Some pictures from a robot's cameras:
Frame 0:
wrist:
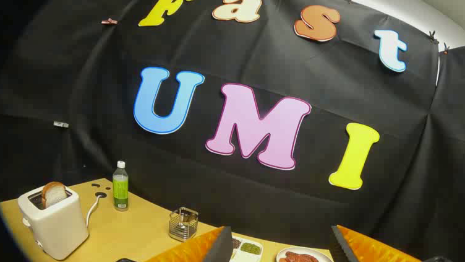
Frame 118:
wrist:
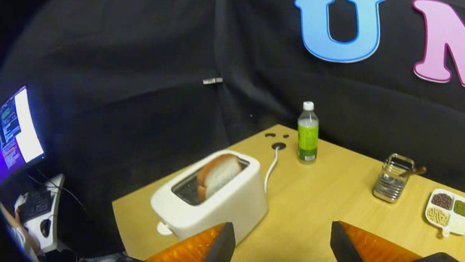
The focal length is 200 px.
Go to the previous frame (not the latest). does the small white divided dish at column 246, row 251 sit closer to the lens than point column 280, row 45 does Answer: Yes.
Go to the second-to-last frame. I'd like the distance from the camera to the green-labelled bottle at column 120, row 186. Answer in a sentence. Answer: The distance between the camera and the green-labelled bottle at column 120, row 186 comes out to 65.5cm.
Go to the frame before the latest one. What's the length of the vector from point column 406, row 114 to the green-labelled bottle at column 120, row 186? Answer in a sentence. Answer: The actual distance between point column 406, row 114 and the green-labelled bottle at column 120, row 186 is close to 120.3cm.
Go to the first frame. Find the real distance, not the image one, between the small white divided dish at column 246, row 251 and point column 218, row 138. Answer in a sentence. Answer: The distance separating the small white divided dish at column 246, row 251 and point column 218, row 138 is roughly 47.0cm.
